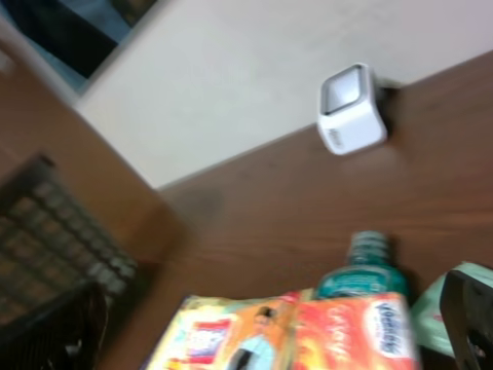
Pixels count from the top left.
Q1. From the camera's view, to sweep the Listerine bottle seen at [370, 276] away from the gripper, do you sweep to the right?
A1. yes

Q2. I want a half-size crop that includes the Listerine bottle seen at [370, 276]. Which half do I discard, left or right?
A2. left

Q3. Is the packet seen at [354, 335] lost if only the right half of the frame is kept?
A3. no

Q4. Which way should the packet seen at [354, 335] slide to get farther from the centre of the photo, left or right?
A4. right

